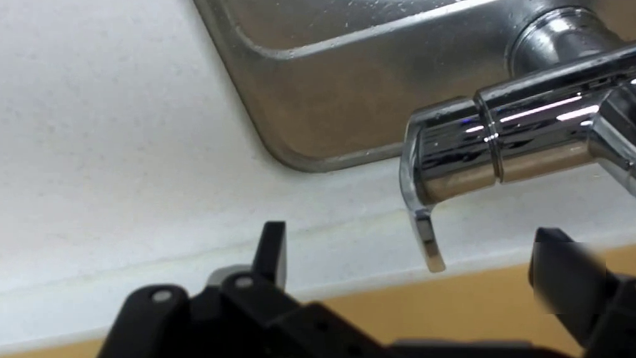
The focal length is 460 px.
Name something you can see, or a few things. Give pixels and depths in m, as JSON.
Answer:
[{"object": "lever", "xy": [427, 238], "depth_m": 0.236}]

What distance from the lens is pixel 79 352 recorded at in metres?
0.36

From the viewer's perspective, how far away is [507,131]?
0.697ft

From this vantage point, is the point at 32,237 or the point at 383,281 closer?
the point at 383,281

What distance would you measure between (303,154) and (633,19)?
0.21 meters

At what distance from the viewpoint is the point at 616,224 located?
0.30 m

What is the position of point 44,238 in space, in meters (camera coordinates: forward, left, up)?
(0.363, 0.215, -0.047)

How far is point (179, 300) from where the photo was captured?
0.10 meters

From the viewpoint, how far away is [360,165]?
0.32m

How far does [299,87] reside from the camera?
0.944 ft

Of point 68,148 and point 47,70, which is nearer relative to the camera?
point 47,70

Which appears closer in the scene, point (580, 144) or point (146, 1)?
point (580, 144)

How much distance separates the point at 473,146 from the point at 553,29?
3.73 inches

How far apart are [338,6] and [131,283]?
0.28 m

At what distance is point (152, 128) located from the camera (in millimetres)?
293

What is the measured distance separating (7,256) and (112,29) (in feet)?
0.79

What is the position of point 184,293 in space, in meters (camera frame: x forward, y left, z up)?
(0.109, 0.032, -0.027)

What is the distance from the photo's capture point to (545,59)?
0.25 metres
